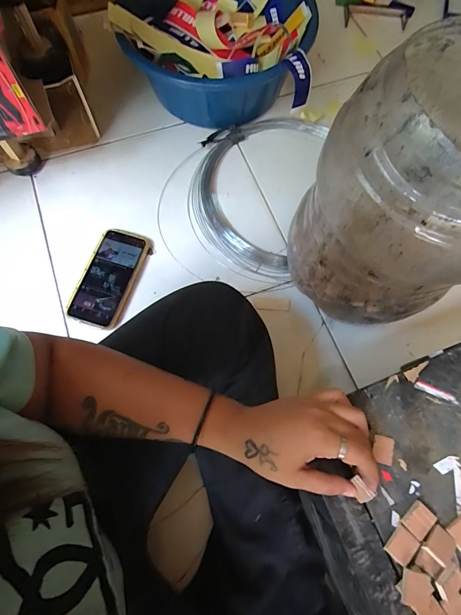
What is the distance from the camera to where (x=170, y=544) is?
1.535 feet

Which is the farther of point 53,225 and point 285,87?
point 285,87

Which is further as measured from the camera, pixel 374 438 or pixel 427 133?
pixel 374 438

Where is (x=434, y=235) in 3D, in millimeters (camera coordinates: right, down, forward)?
(178, -63, 300)

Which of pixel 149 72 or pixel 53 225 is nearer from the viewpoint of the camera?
pixel 149 72

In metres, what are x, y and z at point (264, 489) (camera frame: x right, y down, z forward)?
(0.040, 0.216, 0.408)

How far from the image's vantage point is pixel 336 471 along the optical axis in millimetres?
304

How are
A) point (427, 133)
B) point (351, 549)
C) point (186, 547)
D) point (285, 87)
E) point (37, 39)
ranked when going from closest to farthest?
point (427, 133) → point (351, 549) → point (186, 547) → point (37, 39) → point (285, 87)

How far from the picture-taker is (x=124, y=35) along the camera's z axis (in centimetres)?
56.9

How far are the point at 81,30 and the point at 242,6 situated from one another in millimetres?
366

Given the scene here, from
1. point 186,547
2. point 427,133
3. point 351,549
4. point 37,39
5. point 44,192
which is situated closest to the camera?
point 427,133

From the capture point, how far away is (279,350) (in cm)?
57.8

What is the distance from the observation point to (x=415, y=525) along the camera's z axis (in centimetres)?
29.5

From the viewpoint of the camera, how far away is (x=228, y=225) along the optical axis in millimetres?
629

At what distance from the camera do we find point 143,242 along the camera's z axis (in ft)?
1.952

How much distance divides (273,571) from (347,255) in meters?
0.374

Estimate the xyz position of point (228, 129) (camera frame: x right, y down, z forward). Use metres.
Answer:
(-0.003, -0.354, 0.684)

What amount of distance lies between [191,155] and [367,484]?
0.613 m

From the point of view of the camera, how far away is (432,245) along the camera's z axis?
0.307 meters

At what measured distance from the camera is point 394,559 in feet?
0.946

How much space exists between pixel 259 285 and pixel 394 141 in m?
0.337

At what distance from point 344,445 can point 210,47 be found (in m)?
0.762

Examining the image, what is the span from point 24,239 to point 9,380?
454mm
